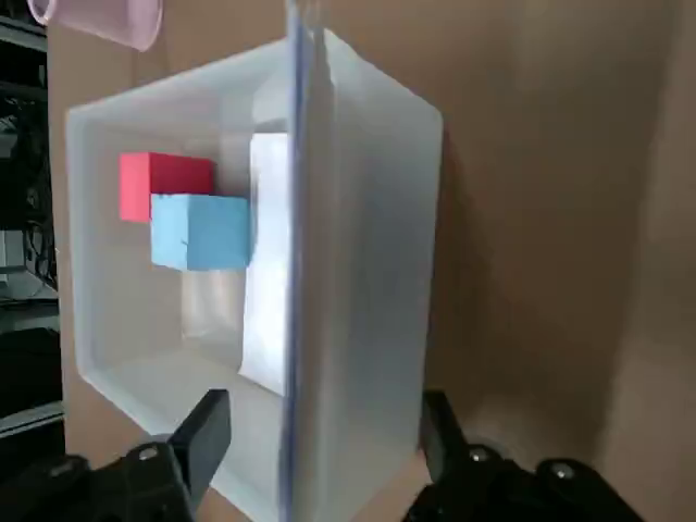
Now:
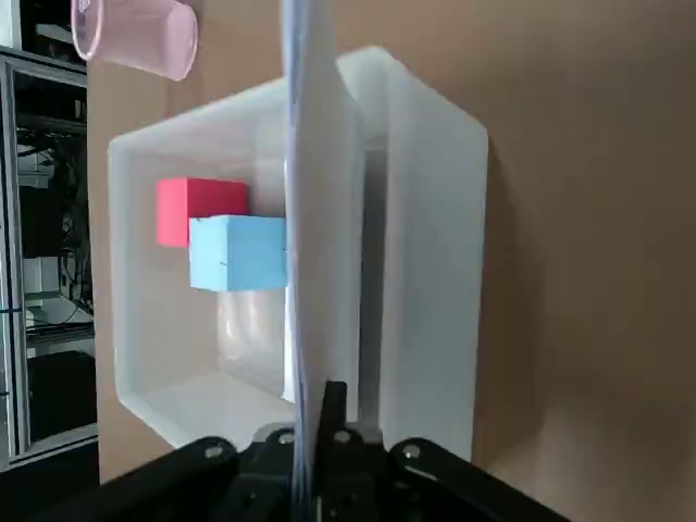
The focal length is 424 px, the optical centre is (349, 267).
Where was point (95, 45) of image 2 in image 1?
[52, 9]
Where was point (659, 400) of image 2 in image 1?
[588, 378]
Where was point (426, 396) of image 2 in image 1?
[375, 373]
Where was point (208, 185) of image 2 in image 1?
[171, 161]
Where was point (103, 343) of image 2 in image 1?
[66, 319]
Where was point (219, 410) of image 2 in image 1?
[180, 387]
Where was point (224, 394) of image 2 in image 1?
[187, 371]
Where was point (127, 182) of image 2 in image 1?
[87, 155]
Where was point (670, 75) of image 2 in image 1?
[611, 73]
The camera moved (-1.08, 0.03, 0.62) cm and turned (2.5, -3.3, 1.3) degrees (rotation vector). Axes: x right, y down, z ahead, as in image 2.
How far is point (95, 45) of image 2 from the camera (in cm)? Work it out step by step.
Same point in image 1: (52, 9)
Lens distortion: small
Corrected for the turn = (52, 9) rotated by (-2.5, 3.3, -1.3) degrees = (88, 49)
Parallax in x = 88 - 95 = -7 px, too small to triangulate
Depth ≈ 40.2 cm
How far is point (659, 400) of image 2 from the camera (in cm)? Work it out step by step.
Same point in image 1: (588, 378)
Lens distortion: small
Corrected for the turn = (588, 378) rotated by (-2.5, 3.3, -1.3) degrees = (627, 396)
Parallax in x = 627 - 659 = -32 px
Pixels from centre = 627 - 349 = 278 px
Depth = (focal length × move right - pixels from centre × move ahead) / parallax = (424 × (-1.08) - 278 × 0.62) / (-32) = (-457.92 - 172.36) / (-32) = -630.28 / (-32) = 19.7 cm
